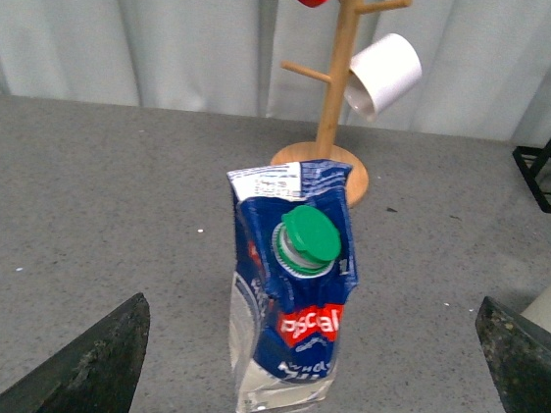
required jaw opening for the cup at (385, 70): 63 millimetres
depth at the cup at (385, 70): 405 millimetres
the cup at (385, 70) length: 93 millimetres
